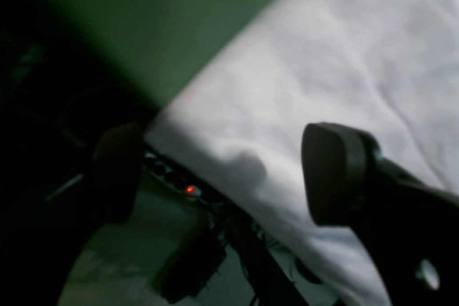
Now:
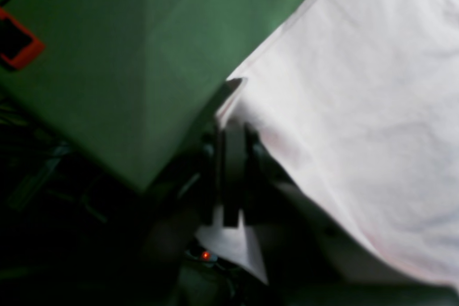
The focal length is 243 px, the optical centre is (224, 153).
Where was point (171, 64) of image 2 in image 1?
out of view
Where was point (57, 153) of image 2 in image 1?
[27, 61]
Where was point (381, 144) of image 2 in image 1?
out of view
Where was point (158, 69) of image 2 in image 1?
out of view
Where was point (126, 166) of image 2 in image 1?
[134, 60]
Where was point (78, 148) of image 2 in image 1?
[56, 20]
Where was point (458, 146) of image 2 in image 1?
out of view
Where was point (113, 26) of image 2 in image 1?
out of view
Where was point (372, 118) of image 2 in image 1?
out of view
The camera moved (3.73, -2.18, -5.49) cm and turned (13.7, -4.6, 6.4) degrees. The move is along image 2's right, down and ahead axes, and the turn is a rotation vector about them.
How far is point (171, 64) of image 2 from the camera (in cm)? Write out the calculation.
In image 1: out of view, so can't triangulate
Estimated depth ≈ 20.1 cm
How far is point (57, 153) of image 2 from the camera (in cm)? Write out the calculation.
In image 1: (27, 61)
Lens distortion: small
With the camera's turn undone = (27, 61) rotated by (-13.7, 4.6, -6.4) degrees = (61, 145)
Disparity in y = 145 - 153 = -8 px, too small to triangulate
Estimated depth ≈ 85.5 cm
